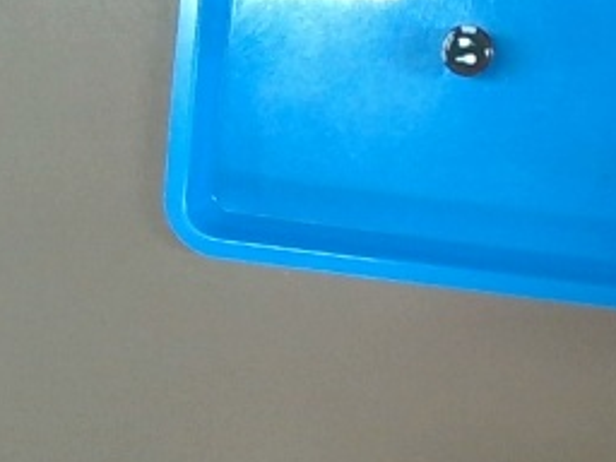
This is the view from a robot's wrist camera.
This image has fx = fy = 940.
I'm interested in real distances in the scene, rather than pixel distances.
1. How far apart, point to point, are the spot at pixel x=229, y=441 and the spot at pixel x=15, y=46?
Roughly 11.5 inches in a straight line.
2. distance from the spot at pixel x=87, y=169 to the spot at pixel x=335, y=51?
It comes to 7.0 inches.
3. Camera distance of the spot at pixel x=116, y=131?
Roughly 24.8 inches from the viewpoint.
